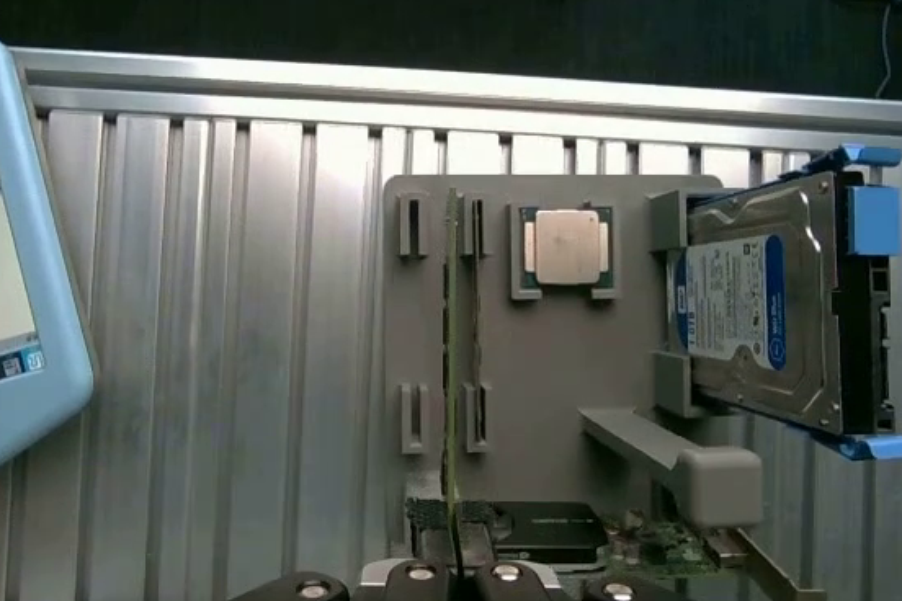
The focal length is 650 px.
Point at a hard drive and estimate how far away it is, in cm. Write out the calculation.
Location: (776, 289)
Edge pixels: (778, 419), (784, 182)
Size in the image = √((784 - 778)² + (419 - 182)²) = 237 px
Real size ≈ 10.2 cm
Depth = focal length · real size / size in the image = 650 · 10.2 / 237 = 28.0 cm
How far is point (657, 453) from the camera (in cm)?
28.9
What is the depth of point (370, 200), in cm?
39.0
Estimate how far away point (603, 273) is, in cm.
37.5
